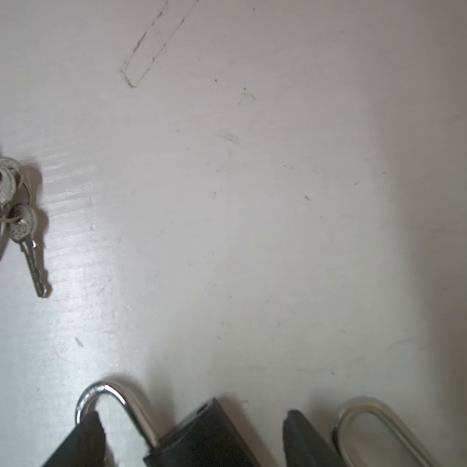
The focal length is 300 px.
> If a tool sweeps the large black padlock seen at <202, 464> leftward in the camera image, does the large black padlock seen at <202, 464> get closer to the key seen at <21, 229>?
yes
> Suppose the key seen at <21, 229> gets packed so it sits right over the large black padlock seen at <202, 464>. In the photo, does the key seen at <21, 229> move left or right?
right
